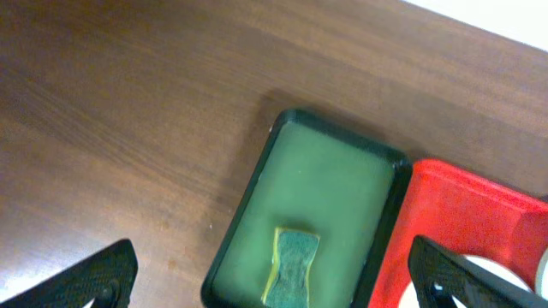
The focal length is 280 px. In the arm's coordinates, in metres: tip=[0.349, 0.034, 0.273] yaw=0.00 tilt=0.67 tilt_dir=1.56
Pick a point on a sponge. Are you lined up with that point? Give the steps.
Sponge: at (295, 243)
Where the gripper would land if it went straight down: (270, 224)
Error right in the picture ≈ 0.031 m
Error up in the picture ≈ -0.022 m
Picture right, in the arm's axes = (cos(yaw), sin(yaw)) = (cos(0.00), sin(0.00)) = (1.000, 0.000)
Picture up, in the arm's axes = (-sin(yaw), cos(yaw)) = (0.000, 1.000)
Move = error right × picture right + error up × picture up = 0.031 × (1.000, 0.000) + (-0.022) × (0.000, 1.000) = (0.031, -0.022) m
Target = tip + move = (0.349, 0.034) + (0.031, -0.022) = (0.380, 0.012) m
Length of the move = √(0.031² + (-0.022)²) = 0.038 m
Lined up (within 0.02 m)? 0.038 ≥ 0.02, so no
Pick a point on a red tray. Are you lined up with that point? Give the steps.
Red tray: at (485, 221)
Where the gripper would land if it went straight down: (270, 224)
Error right in the picture ≈ 0.299 m
Error up in the picture ≈ 0.006 m
Picture right, in the arm's axes = (cos(yaw), sin(yaw)) = (cos(0.00), sin(0.00)) = (1.000, 0.000)
Picture up, in the arm's axes = (-sin(yaw), cos(yaw)) = (0.000, 1.000)
Move = error right × picture right + error up × picture up = 0.299 × (1.000, 0.000) + 0.006 × (0.000, 1.000) = (0.299, 0.006) m
Target = tip + move = (0.349, 0.034) + (0.299, 0.006) = (0.648, 0.040) m
Length of the move = √(0.299² + 0.006²) = 0.299 m
Lined up (within 0.02 m)? 0.299 ≥ 0.02, so no
